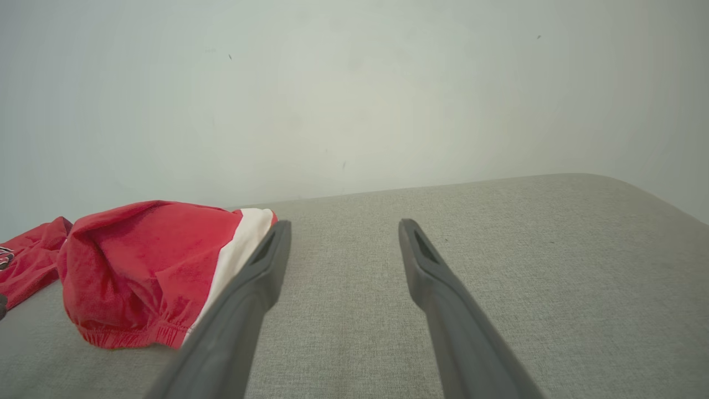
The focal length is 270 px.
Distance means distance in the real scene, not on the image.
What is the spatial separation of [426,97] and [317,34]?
223 mm

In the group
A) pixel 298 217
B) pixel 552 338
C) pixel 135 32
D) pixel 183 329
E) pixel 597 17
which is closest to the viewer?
pixel 552 338

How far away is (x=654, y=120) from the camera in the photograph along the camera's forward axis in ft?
1.56

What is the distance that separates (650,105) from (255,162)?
770mm

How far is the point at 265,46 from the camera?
0.48 m

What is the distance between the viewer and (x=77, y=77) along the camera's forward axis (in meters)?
0.53

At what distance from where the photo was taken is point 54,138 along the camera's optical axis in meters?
0.60

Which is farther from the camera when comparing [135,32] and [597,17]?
[135,32]

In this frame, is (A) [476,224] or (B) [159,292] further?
(A) [476,224]

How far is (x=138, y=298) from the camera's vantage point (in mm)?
222

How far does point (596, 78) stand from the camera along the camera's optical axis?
459 millimetres

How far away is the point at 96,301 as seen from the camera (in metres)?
0.21

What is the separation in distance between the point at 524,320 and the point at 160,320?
0.914 feet

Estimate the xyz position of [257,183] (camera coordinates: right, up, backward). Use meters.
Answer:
(-0.213, 0.033, -0.607)

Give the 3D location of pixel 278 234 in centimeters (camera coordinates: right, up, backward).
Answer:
(-2.7, -1.3, -9.9)

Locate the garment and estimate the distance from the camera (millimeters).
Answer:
[138, 255], 232 millimeters

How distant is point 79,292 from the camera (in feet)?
0.68

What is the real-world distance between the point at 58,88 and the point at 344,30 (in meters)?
0.62
